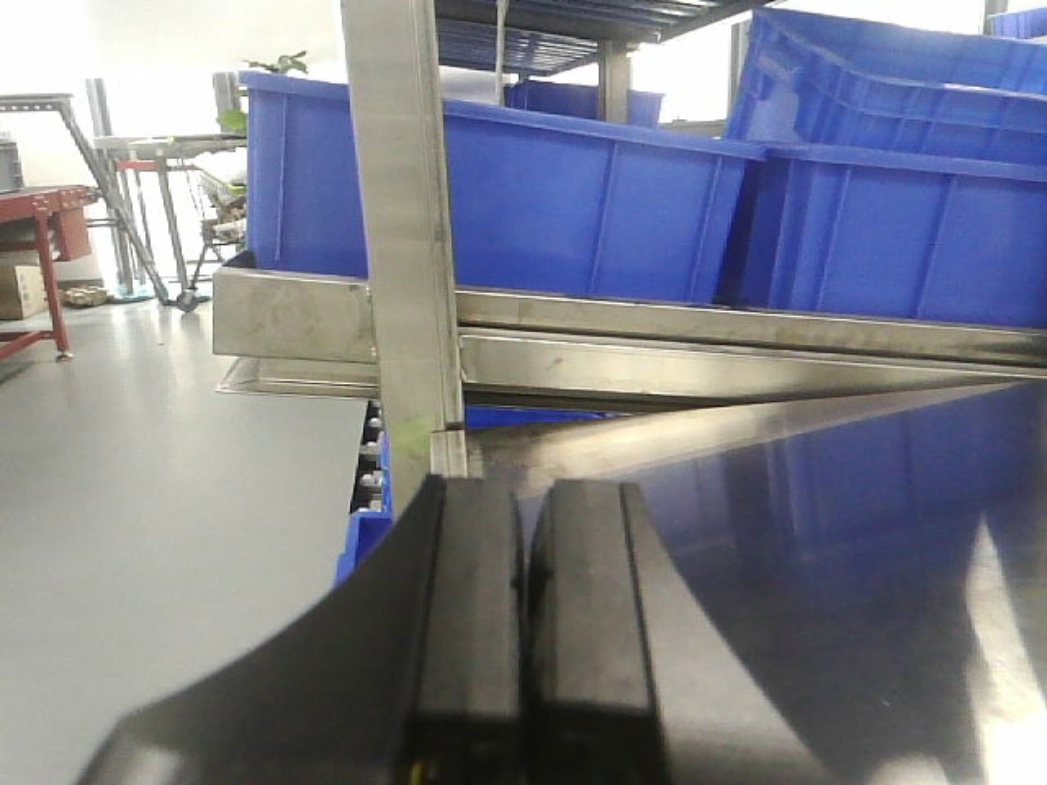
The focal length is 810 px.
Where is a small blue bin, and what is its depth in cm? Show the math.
Location: (874, 233)
Endpoints: (888, 317), (901, 153)
Apparent span = √((901 - 888)² + (317 - 153)²) = 165 px
True span ≈ 14.7 cm
Depth = focal length × true span / apparent span = 810 × 14.7 / 165 = 72.2 cm
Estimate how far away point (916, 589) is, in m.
0.381
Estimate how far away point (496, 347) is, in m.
0.619
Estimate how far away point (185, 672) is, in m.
1.338
